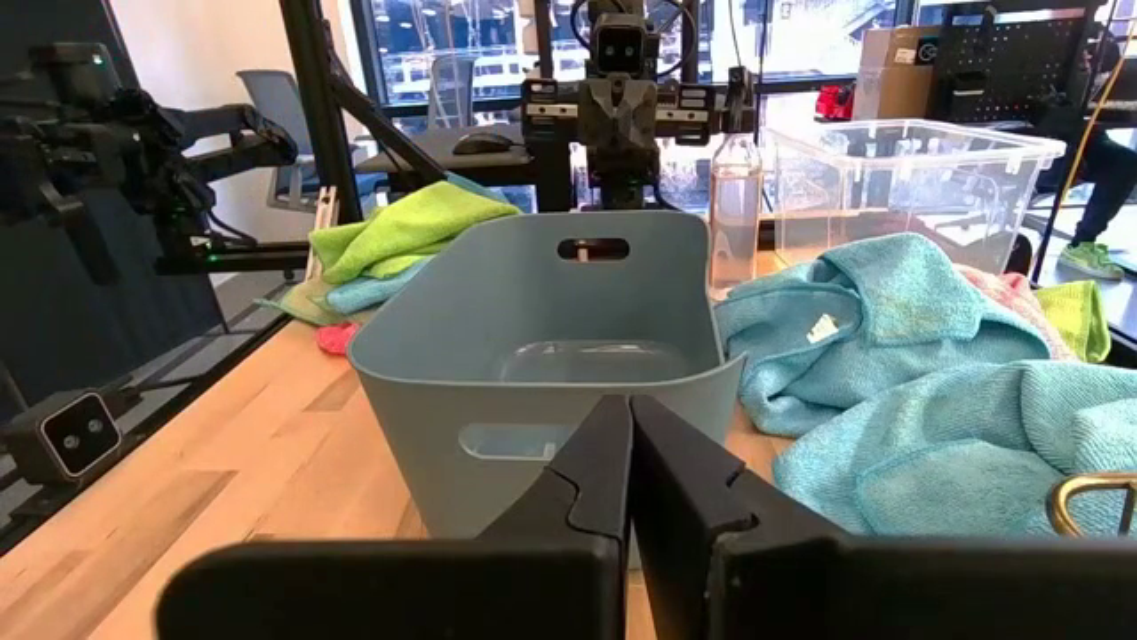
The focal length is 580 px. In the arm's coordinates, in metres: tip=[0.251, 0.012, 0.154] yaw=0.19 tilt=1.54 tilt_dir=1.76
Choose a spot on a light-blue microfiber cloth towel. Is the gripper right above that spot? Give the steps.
Light-blue microfiber cloth towel: at (866, 319)
Going straight down, the gripper lands: below the picture
Gap right in the picture ≈ 0.173 m
Gap up in the picture ≈ 0.253 m
Picture right, in the arm's axes = (cos(yaw), sin(yaw)) = (cos(0.19), sin(0.19)) = (0.982, 0.189)
Picture up, in the arm's axes = (-sin(yaw), cos(yaw)) = (-0.189, 0.982)
Move = gap right · picture right + gap up · picture up = 0.173 · (0.982, 0.189) + 0.253 · (-0.189, 0.982) = (0.122, 0.281) m
Goal = tip + move = (0.251, 0.012) + (0.122, 0.281) = (0.373, 0.293) m
Distance to move = √(0.122² + 0.281²) = 0.306 m
Lined up (within 0.02 m)? 0.306 ≥ 0.02, so no
